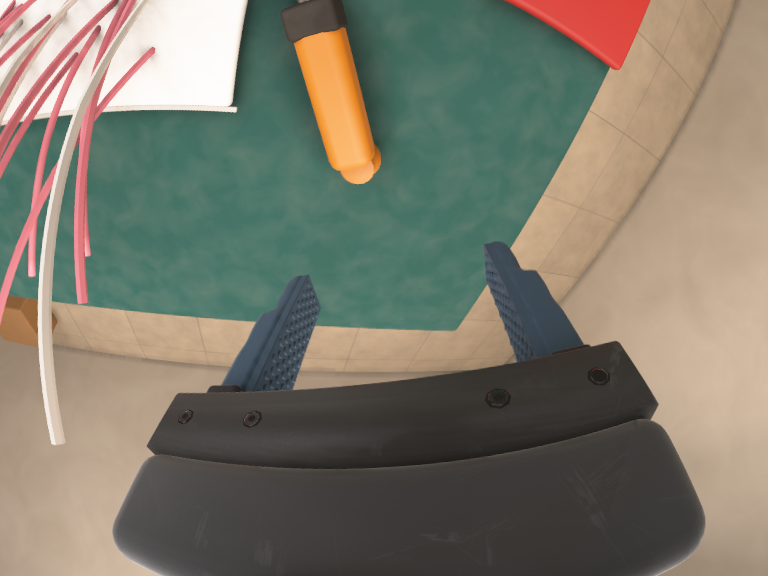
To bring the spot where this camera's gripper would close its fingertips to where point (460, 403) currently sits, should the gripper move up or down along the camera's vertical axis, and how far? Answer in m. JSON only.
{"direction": "down", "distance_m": 0.026}

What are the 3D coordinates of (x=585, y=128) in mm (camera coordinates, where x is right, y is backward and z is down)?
(858, -1126, -679)

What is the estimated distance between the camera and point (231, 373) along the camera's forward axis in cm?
9.9

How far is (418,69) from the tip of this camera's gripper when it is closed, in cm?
26.8

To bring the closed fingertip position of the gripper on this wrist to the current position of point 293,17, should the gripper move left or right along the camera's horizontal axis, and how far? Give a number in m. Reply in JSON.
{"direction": "left", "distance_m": 0.081}

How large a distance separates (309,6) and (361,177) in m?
0.182

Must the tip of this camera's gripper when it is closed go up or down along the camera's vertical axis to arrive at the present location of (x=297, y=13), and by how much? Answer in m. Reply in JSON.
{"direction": "up", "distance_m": 0.221}

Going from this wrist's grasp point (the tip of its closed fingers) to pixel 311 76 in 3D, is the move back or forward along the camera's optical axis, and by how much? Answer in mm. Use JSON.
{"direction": "forward", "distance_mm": 93}

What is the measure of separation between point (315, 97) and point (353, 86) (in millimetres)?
35

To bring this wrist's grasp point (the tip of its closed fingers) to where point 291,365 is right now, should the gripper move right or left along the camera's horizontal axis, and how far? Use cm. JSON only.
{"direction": "left", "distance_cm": 4.1}

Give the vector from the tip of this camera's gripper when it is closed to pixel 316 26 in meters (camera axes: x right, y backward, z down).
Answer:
(-0.062, -0.059, -0.210)

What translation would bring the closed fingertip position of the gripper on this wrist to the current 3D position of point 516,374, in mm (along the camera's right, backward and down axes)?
(19, 93, 22)

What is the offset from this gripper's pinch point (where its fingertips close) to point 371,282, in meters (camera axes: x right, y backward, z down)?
(-0.026, -0.367, -0.004)

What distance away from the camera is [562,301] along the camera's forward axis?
200.7 cm

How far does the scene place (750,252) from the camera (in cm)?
80.9

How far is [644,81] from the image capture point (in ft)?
3.107

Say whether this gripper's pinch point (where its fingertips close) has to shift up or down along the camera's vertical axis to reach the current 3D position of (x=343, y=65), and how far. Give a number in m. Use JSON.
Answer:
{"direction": "up", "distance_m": 0.186}

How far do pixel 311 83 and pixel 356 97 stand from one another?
0.140 feet

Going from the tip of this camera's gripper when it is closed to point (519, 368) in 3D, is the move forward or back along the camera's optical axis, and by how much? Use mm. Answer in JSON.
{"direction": "back", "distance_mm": 92}

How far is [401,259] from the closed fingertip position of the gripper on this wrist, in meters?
0.344
